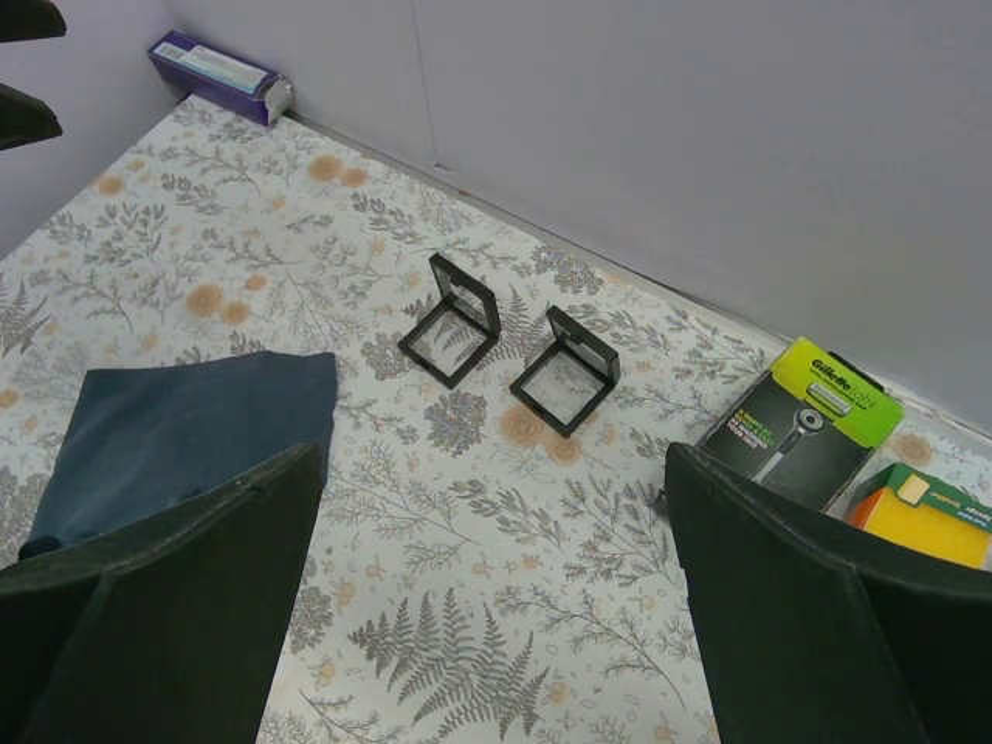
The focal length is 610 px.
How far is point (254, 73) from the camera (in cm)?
68.4
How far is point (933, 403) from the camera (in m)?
0.50
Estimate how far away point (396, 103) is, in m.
0.59
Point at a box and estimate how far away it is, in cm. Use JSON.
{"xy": [814, 417], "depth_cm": 44.2}
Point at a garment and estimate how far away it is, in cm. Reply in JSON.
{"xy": [160, 434], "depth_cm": 55.9}
